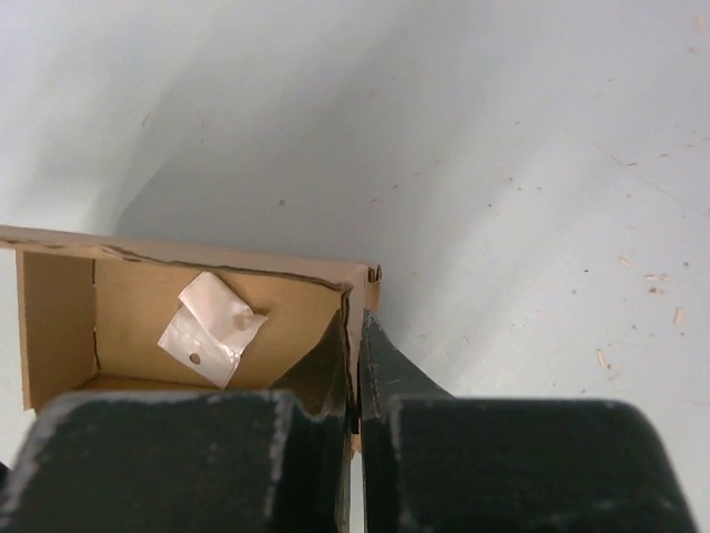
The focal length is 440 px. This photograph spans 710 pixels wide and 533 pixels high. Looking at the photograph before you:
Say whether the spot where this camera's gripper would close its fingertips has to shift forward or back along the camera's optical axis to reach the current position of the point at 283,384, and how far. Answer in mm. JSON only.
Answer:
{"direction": "back", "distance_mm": 64}

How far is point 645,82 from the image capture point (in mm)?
258

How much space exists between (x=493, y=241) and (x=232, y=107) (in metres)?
0.18

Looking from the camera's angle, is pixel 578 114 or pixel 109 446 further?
pixel 578 114

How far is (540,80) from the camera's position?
26.1 cm

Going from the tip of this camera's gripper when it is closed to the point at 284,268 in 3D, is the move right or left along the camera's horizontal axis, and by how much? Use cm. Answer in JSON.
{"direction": "left", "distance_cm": 4.5}

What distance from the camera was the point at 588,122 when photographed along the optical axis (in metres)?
0.26

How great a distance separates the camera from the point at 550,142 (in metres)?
0.26

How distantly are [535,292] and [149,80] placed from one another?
0.910 ft

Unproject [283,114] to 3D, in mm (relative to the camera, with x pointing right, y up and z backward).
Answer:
(-48, 97, -271)

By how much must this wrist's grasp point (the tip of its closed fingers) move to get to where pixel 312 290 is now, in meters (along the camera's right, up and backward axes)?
(-0.028, 0.004, -0.118)

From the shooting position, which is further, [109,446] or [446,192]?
[446,192]

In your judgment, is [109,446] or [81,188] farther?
[81,188]

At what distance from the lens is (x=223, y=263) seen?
266 millimetres

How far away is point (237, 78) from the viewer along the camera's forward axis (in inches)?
10.76

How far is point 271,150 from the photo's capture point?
0.27 metres

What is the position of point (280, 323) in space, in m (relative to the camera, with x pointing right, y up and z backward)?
(-0.049, -0.033, -0.269)

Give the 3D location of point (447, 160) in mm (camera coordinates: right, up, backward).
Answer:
(53, 67, -265)

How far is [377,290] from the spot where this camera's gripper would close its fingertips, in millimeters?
110

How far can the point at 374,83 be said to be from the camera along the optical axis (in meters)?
0.27

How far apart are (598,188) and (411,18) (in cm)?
15.5

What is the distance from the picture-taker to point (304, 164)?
0.886ft

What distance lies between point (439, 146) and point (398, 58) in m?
0.06

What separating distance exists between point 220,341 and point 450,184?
170 mm

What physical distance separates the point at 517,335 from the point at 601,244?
7.4 cm
